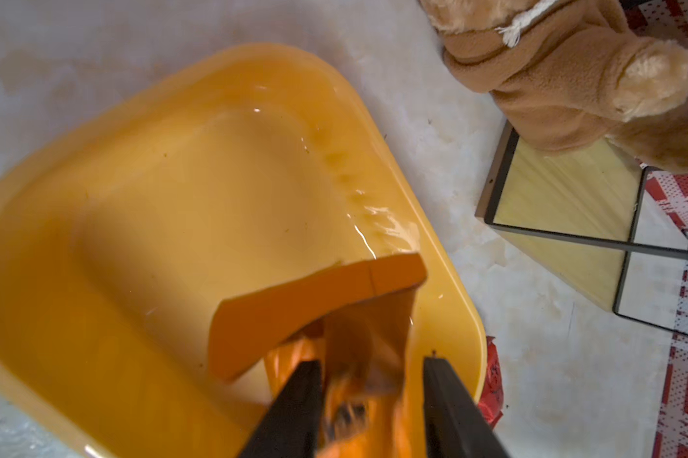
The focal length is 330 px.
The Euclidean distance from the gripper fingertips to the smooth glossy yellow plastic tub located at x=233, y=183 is 13.9 centimetres.
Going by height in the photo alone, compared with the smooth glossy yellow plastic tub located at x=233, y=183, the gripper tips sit lower.
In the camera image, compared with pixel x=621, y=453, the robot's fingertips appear higher.
